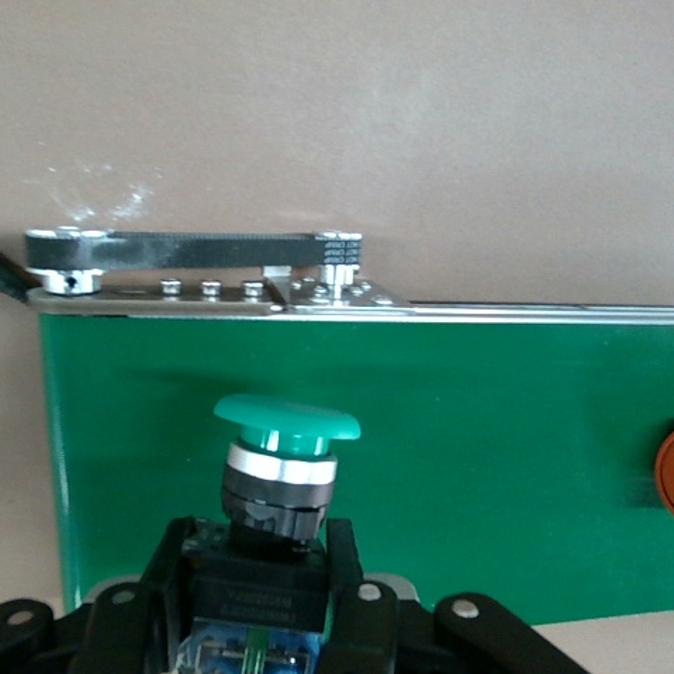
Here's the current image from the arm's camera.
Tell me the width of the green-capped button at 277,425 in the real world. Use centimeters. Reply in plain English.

The physical width of the green-capped button at 277,425 comes out to 1.3 centimeters.

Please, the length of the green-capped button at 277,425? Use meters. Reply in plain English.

The longest side of the green-capped button at 277,425 is approximately 0.032 meters.

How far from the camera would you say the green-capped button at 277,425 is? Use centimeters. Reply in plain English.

The green-capped button at 277,425 sits 13.4 centimeters from the camera.

